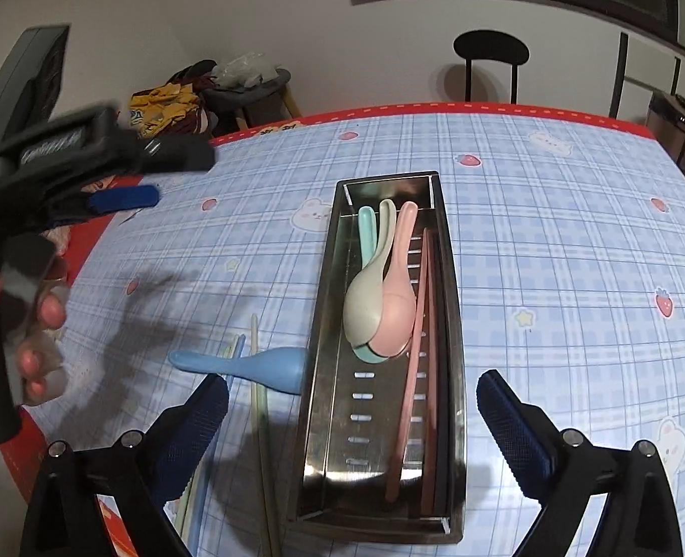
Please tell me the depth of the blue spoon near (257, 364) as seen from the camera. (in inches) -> 8.8in
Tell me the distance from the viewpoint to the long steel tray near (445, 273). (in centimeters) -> 20.4cm
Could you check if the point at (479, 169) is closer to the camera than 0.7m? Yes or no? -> yes
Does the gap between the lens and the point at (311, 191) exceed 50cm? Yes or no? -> no
